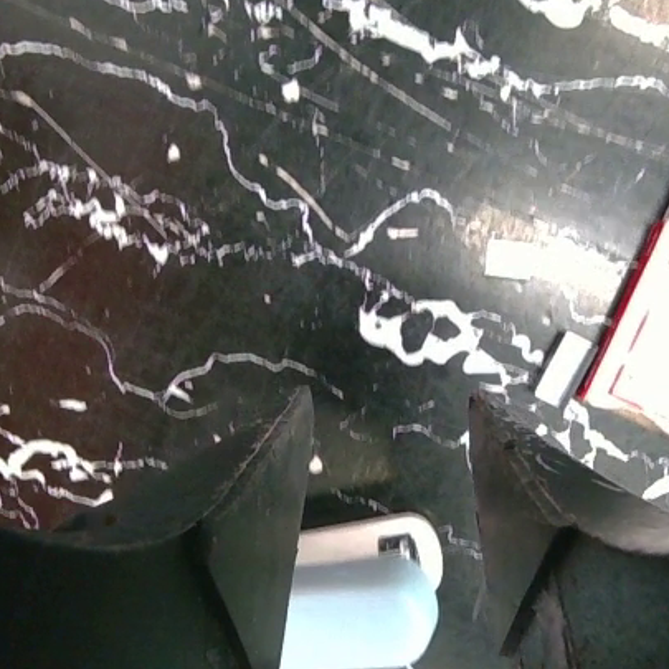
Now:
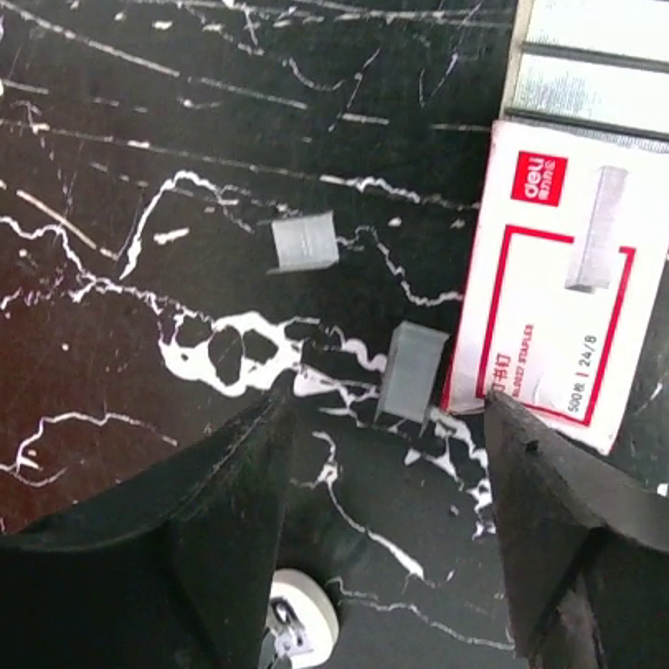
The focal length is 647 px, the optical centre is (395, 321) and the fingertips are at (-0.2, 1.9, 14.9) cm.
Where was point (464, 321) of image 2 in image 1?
[614, 342]
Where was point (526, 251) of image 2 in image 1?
[664, 303]
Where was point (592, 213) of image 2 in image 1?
out of view
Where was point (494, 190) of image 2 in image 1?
[655, 260]
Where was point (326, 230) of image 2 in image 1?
[527, 255]
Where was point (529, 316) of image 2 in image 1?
[656, 345]
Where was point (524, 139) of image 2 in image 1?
out of view
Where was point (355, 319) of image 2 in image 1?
[528, 322]
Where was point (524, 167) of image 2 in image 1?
out of view
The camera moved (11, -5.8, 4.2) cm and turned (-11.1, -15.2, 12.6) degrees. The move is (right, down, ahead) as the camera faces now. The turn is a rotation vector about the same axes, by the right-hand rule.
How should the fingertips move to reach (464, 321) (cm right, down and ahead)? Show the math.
Same point in image 1: (614, 342)
Lens distortion: small
With the camera's turn undone = (614, 342) rotated by (11.1, 15.2, -12.6) degrees = (821, 132)
Disparity in x = 821 − 464 = 357 px
Pixels from centre = 821 − 395 = 426 px
Depth = (focal length × move right − pixels from centre × move ahead) ÷ disparity = (647 × 11 − 426 × 4.2) ÷ 357 = (7117 − 1789.2) ÷ 357 = 5327.8 ÷ 357 = 14.9 cm
Right of the camera = (x − centre x) × depth ÷ focal length = (464 − 395) × 14.9 ÷ 647 = 1.6 cm
Down from the camera = (y − centre y) × depth ÷ focal length = (321 − 321) × 14.9 ÷ 647 = 0.0 cm
From the fingertips = (right, down, depth) − fingertips = (1.6, 0.0, 14.9) − (-0.2, 1.9, 14.9) = (1.8, -1.9, 0.0) cm
Would the fingertips close on that exact spot? maybe
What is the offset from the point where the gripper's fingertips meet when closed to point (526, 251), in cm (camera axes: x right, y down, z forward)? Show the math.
Same point in image 1: (664, 303)
Lens distortion: small
With the camera's turn undone = (664, 303) rotated by (11.1, 15.2, -12.6) degrees = (882, 68)
Disparity in x = 882 − 526 = 356 px
Pixels from centre = 882 − 395 = 487 px
Depth = (focal length × move right − pixels from centre × move ahead) ÷ disparity = (647 × 11 − 487 × 4.2) ÷ 356 = (7117 − 2045.4) ÷ 356 = 5071.6 ÷ 356 = 14.2 cm
Right of the camera = (x − centre x) × depth ÷ focal length = (526 − 395) × 14.2 ÷ 647 = 2.9 cm
Down from the camera = (y − centre y) × depth ÷ focal length = (251 − 321) × 14.2 ÷ 647 = -1.5 cm
From the fingertips = (right, down, depth) − fingertips = (2.9, -1.5, 14.2) − (-0.2, 1.9, 14.9) = (3.1, -3.4, -0.7) cm
Would the fingertips close on that exact spot? no
